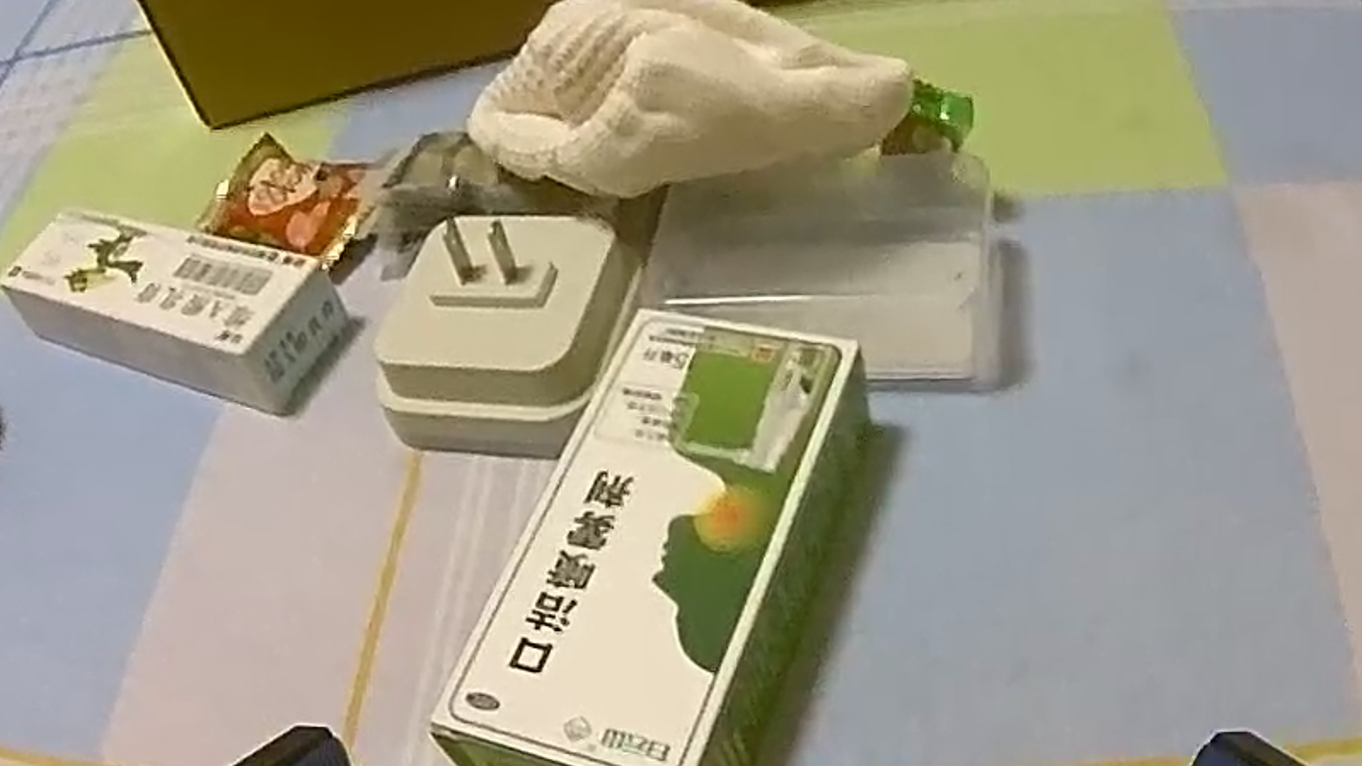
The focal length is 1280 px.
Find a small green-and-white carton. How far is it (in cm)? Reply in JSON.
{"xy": [636, 637], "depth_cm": 25.8}
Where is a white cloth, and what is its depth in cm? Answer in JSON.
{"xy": [646, 82], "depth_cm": 29.9}
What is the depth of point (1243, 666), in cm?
26.2
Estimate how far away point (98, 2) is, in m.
0.543
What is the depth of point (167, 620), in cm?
31.1
